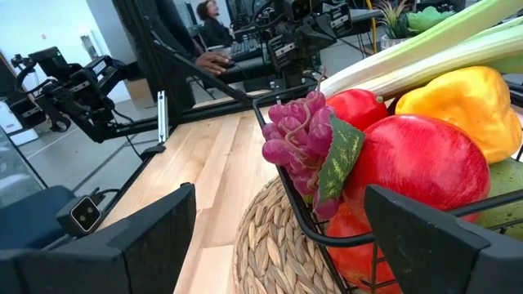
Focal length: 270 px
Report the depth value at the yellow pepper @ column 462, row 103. 0.182 metres
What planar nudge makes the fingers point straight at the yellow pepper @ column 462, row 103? Right: 0.129 metres, then up: 0.021 metres
